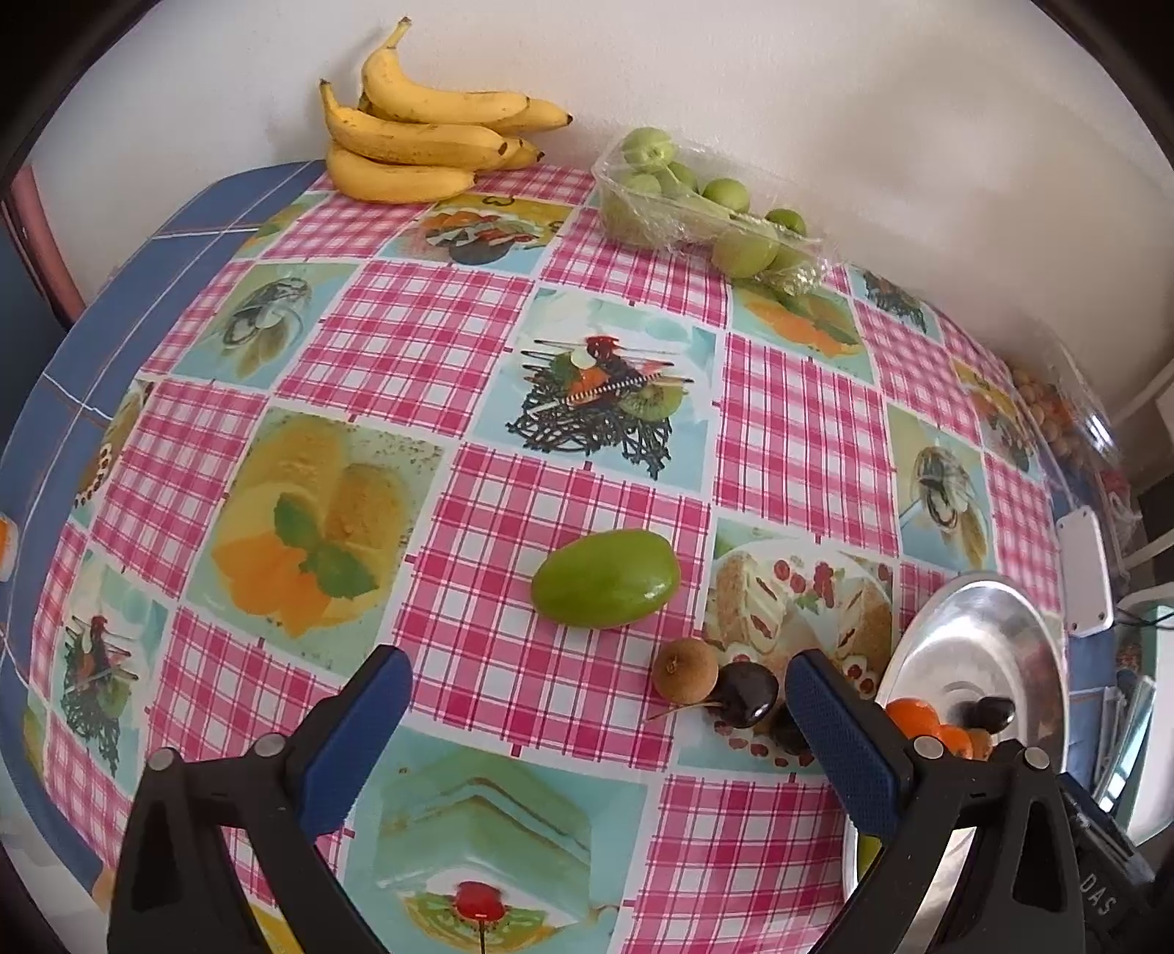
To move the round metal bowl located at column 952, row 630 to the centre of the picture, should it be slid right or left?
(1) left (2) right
1
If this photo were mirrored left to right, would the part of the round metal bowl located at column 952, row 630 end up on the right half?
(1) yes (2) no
2
